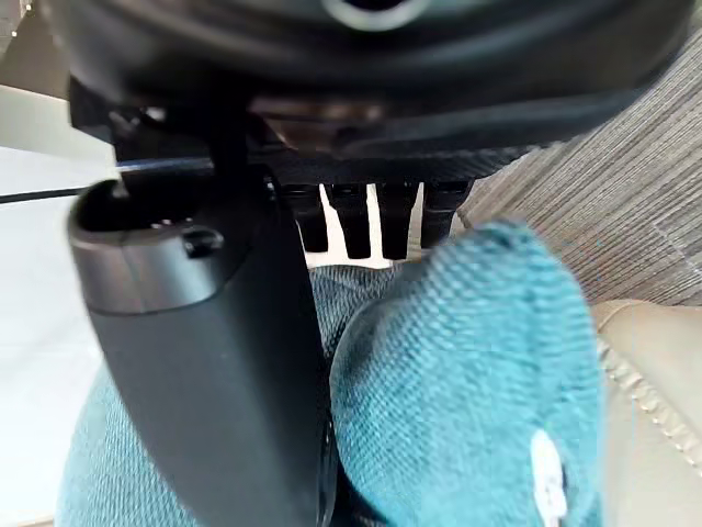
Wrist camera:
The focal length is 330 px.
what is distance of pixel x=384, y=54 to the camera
43 mm

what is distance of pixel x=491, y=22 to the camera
41 mm

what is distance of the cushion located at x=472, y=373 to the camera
67 mm

